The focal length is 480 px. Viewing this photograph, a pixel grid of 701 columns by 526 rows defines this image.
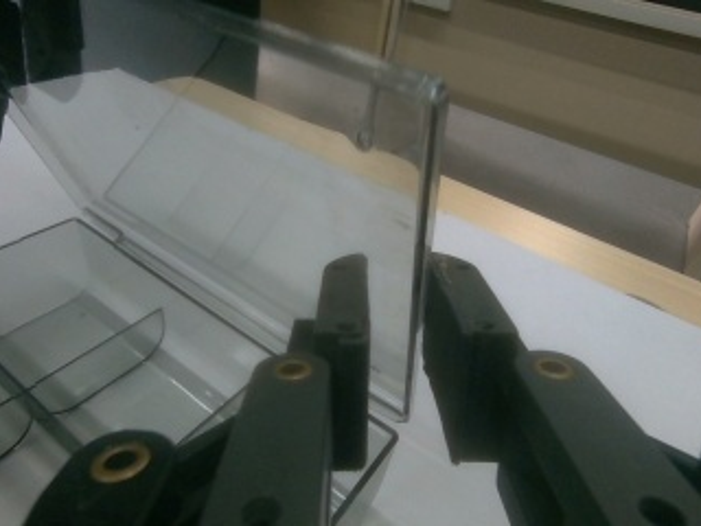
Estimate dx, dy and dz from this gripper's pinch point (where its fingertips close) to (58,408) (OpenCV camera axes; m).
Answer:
(-0.128, 0.050, 0.080)

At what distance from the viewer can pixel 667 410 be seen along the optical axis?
239mm

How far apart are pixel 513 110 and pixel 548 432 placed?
1.65 meters

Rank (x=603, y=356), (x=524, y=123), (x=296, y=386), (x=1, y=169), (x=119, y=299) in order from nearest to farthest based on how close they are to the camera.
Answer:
(x=296, y=386) → (x=119, y=299) → (x=603, y=356) → (x=1, y=169) → (x=524, y=123)

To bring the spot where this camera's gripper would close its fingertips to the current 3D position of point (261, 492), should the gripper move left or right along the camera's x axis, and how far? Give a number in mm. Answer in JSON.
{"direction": "left", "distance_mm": 19}

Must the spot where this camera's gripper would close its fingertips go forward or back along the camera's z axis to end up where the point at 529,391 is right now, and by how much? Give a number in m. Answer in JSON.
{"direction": "back", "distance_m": 0.049}

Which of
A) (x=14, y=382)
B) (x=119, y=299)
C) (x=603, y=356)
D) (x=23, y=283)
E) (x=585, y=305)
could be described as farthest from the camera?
(x=585, y=305)

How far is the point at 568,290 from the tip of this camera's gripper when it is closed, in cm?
23.6

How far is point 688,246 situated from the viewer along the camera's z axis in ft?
5.57

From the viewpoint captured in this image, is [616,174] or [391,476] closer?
[391,476]

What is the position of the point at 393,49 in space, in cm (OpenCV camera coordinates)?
(14.8, -73.5, 163.3)

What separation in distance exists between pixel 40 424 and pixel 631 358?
28.9 centimetres

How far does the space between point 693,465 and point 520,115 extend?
1644mm

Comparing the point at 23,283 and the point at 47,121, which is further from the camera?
the point at 23,283

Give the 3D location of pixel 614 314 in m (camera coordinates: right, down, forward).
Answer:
(0.166, 0.032, 0.296)

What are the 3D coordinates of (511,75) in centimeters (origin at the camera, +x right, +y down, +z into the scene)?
(50.7, -58.9, 148.8)

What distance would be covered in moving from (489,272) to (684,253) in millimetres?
1791

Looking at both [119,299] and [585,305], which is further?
[585,305]

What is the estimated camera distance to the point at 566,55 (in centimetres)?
137.6

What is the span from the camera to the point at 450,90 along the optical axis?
5.326 ft

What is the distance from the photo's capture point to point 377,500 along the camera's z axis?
0.601 feet

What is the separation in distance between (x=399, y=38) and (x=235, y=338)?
1.66 meters

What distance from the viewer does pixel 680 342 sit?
28.2 centimetres

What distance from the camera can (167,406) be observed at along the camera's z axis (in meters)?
0.20

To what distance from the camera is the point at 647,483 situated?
0.05m

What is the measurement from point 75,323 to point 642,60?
1.51m

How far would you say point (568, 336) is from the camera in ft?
0.90
